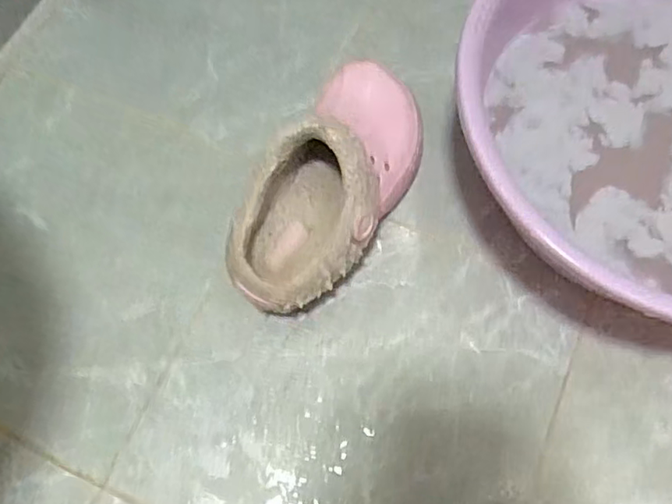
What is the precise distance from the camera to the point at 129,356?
50.6 cm

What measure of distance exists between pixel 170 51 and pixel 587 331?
0.476 m

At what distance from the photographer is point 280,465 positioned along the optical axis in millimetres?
479

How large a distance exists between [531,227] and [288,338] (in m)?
0.216

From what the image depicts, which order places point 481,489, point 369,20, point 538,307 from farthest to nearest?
point 369,20 > point 538,307 > point 481,489

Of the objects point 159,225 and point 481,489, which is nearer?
point 481,489

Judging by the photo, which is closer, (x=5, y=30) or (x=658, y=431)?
(x=658, y=431)

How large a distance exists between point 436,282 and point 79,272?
31.1cm

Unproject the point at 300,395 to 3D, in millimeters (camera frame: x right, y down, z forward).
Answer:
(-29, 117, 497)

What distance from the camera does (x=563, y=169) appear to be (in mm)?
492

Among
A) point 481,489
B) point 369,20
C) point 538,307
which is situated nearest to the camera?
point 481,489

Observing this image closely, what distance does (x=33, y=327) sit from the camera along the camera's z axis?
1.684 ft

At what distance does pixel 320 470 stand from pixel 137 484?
14.1 cm

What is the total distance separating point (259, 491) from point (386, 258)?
0.714ft

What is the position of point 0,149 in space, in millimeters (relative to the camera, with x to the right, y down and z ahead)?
(-317, -97, 577)

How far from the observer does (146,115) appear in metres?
0.594

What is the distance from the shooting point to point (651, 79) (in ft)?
1.708

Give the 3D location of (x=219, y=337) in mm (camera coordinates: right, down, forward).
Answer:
(-97, 71, 511)

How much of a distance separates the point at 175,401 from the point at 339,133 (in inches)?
9.86

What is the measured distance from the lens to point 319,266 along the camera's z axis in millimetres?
475

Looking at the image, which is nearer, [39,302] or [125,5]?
[39,302]

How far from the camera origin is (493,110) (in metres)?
0.514

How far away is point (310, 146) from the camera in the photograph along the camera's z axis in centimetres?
53.7
